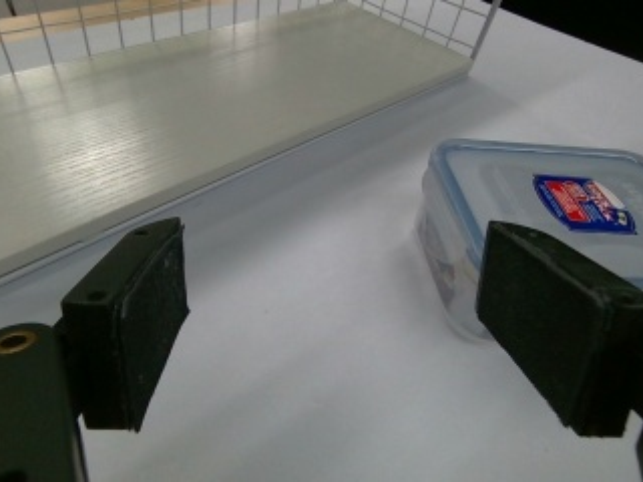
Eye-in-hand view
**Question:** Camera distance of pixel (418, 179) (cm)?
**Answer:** About 28.2 cm

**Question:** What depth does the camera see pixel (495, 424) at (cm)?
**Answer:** About 17.9 cm

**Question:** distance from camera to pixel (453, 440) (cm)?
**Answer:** About 17.2 cm

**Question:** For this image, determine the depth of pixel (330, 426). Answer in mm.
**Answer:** About 168 mm

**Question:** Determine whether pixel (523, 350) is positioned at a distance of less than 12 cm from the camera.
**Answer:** Yes

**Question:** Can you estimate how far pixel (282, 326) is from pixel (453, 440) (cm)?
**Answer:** About 8.2 cm

